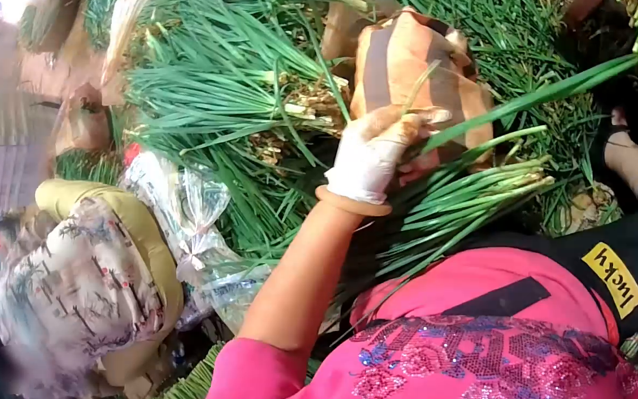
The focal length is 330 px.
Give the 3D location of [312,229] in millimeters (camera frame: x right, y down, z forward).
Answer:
(-7, 30, 328)

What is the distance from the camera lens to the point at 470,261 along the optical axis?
1.035 ft

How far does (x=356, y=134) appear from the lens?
303 mm

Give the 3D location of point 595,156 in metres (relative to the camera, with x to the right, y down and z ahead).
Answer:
(0.617, -0.078, 0.552)

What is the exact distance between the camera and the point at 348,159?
31.0 cm

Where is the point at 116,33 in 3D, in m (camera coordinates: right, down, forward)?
(-0.446, -0.324, 0.542)

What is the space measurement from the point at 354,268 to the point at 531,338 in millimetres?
248

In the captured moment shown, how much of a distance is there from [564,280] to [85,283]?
84.2 cm

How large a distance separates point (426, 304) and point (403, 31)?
298 millimetres

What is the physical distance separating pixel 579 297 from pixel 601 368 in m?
0.136

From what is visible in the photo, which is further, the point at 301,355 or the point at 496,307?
the point at 301,355

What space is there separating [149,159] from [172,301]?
1.181 ft

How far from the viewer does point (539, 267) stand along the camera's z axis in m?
0.283

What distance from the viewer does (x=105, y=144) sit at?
3.975ft

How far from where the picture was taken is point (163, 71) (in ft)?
1.662

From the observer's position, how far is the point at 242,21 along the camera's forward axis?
0.444 meters

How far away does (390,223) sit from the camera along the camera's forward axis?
0.376 m

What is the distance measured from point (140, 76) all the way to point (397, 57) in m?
0.477

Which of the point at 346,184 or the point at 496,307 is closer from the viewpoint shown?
the point at 496,307

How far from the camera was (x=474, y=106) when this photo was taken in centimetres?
34.8
